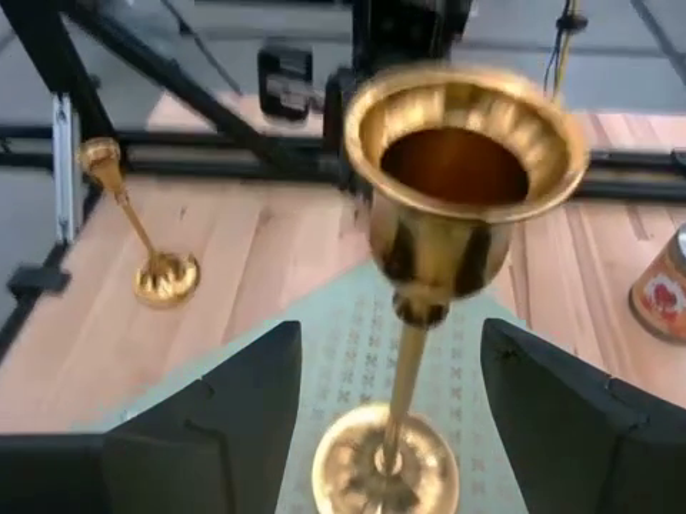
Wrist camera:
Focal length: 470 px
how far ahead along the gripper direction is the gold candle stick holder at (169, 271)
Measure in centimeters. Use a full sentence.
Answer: The approach depth from the fingertips to the gold candle stick holder at (169, 271) is about 33.6 centimeters.
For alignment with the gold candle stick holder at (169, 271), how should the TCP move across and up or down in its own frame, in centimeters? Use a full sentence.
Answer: The sideways and vertical offset from the gripper's axis to the gold candle stick holder at (169, 271) is 19.6 centimeters left and 11.8 centimeters down.
